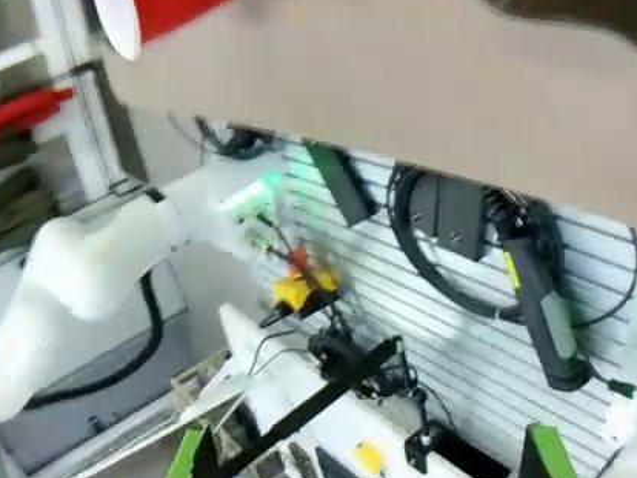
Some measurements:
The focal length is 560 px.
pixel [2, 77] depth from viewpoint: 392 cm.
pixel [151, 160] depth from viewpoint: 475 cm.
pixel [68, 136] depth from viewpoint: 438 cm.
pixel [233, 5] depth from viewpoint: 54 cm.
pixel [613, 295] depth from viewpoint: 50 cm.
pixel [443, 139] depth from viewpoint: 40 cm.
